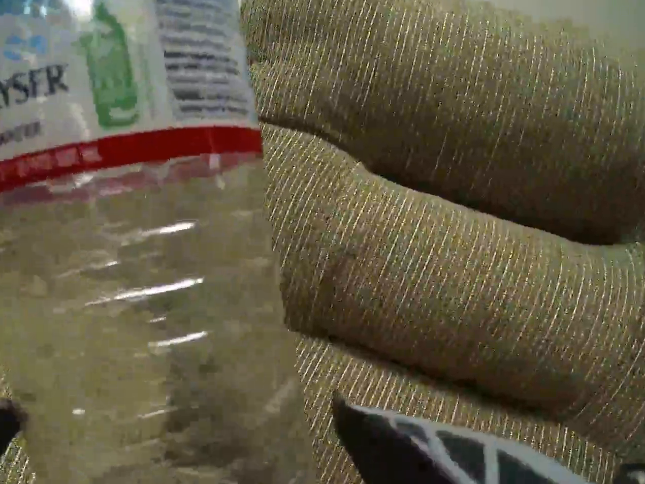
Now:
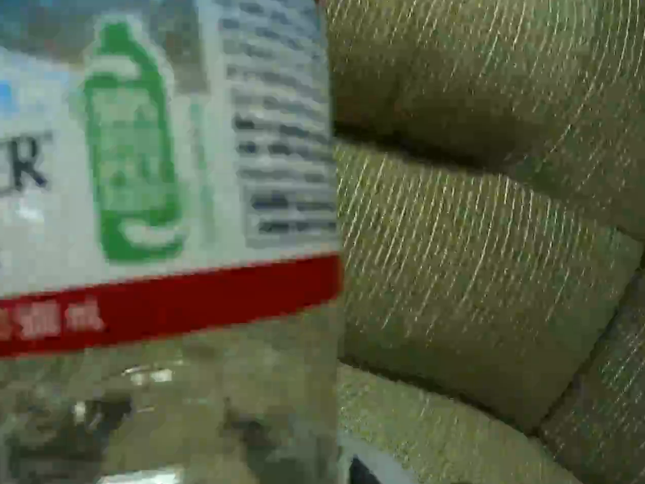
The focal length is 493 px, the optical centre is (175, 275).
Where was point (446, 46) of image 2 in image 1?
[514, 314]
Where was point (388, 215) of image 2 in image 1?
hidden
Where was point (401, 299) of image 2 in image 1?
out of view
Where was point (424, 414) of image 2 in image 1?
out of view
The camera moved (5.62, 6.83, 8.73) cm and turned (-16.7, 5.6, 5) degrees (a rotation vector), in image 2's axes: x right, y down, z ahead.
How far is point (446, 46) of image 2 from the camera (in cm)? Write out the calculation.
In image 1: (514, 314)
Lens distortion: too large to triangulate
Estimated depth ≈ 39.5 cm
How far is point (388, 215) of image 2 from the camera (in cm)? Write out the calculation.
In image 1: hidden, so can't triangulate
Estimated depth ≈ 44.1 cm
